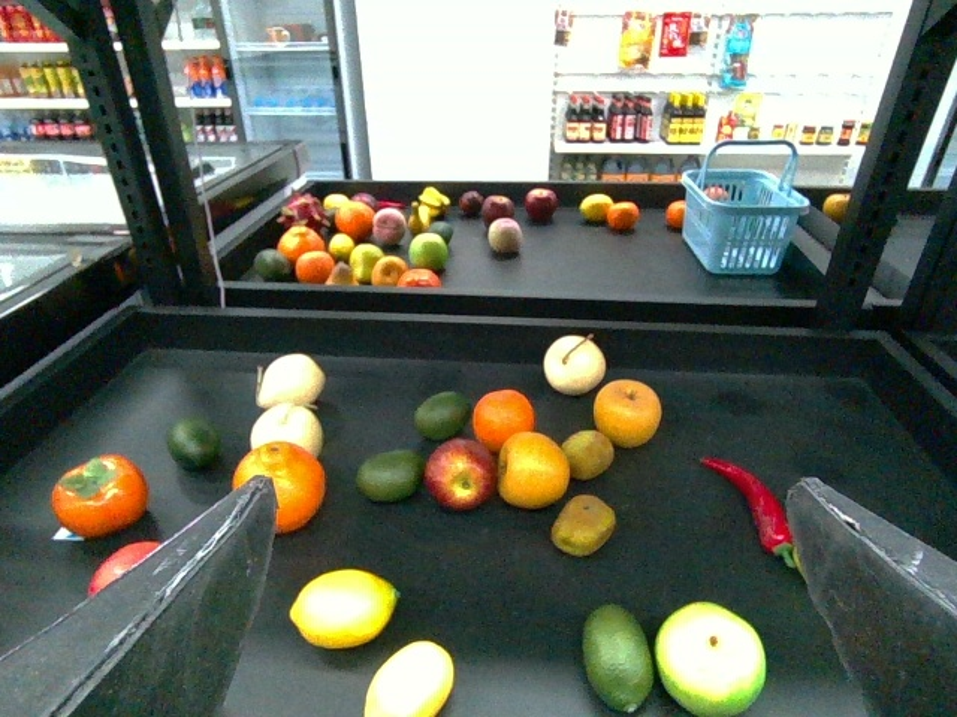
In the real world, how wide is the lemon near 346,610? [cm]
Approximately 8.3 cm.
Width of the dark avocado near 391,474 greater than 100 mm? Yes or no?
no
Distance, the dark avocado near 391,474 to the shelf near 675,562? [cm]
Estimated: 32.2 cm.
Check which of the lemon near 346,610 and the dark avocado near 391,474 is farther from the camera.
The dark avocado is deeper.
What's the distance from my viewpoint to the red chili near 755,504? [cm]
About 66.2 cm from the camera.
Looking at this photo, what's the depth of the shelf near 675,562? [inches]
I'd say 24.2 in.
